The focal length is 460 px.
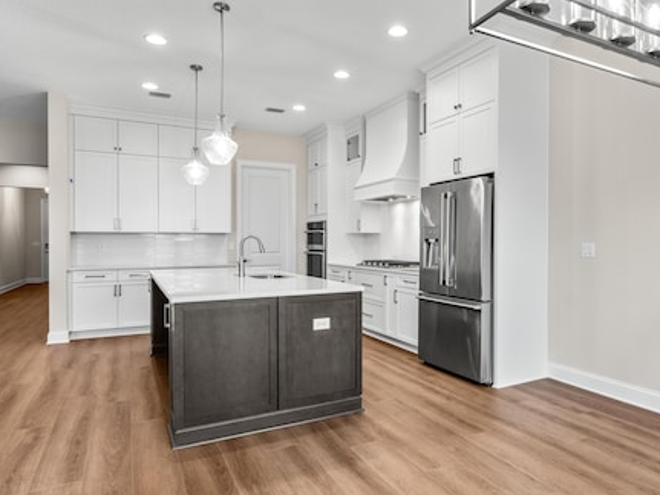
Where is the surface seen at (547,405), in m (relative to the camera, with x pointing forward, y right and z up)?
(3.23, 1.62, -1.17)

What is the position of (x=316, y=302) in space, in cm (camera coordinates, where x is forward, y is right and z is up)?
(310, -8, -38)

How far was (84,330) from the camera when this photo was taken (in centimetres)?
580

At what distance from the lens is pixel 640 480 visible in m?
2.15

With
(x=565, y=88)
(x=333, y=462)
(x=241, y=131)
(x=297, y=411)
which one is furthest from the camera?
(x=241, y=131)

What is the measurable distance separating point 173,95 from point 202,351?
3.82 metres

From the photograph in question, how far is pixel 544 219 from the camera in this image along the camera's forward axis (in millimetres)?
3887

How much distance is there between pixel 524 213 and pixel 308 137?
169 inches

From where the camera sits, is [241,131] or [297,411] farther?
[241,131]

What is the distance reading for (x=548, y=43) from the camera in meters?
3.77

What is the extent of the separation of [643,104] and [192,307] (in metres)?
3.37

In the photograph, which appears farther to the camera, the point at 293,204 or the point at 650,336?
the point at 293,204

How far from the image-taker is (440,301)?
4.16 m

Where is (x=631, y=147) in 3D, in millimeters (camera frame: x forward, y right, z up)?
(3212, 2229, 733)

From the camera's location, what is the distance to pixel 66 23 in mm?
3826

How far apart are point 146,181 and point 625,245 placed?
18.1ft

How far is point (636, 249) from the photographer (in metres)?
3.17

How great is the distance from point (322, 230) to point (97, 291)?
2.96 meters

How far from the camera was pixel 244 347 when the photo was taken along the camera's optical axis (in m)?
2.90

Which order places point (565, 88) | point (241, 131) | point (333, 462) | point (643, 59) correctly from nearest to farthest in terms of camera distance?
point (643, 59) < point (333, 462) < point (565, 88) < point (241, 131)

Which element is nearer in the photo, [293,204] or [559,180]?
[559,180]

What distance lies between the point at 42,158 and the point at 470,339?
6.39 metres

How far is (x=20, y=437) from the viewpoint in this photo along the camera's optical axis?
296 cm
